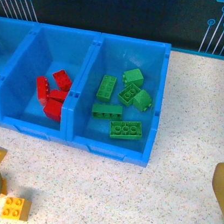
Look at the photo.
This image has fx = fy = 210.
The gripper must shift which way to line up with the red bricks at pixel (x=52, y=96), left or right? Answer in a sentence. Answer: For alignment with the red bricks at pixel (x=52, y=96), the direction of travel is left.
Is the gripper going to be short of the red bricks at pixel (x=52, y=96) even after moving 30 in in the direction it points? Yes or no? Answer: No
